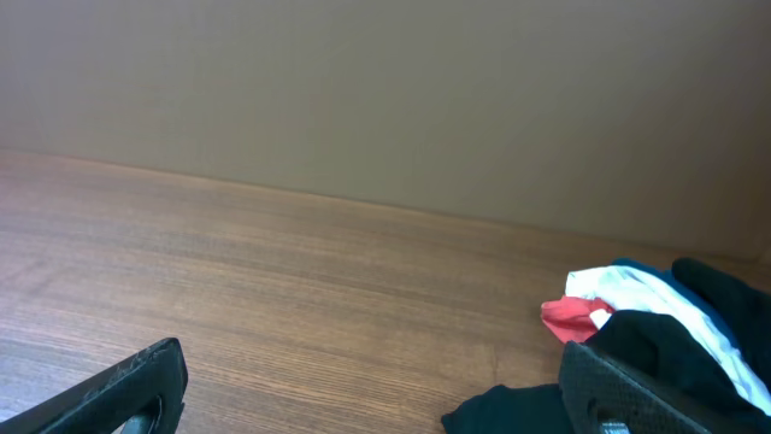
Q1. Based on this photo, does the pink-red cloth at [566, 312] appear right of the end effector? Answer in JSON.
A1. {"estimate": true}

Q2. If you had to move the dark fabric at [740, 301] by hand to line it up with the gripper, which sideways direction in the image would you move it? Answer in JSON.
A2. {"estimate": "left"}

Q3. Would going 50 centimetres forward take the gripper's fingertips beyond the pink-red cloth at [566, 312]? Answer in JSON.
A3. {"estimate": true}

